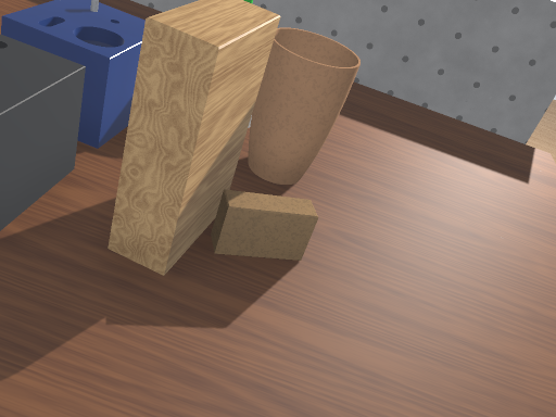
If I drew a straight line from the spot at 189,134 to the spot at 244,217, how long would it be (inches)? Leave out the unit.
3.2
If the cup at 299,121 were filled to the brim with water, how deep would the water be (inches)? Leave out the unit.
4.0
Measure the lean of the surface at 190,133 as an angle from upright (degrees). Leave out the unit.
0
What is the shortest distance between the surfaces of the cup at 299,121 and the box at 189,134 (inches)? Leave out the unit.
1.9
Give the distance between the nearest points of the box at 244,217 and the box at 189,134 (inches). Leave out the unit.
0.2
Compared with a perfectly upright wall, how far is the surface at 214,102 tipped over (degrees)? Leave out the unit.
0
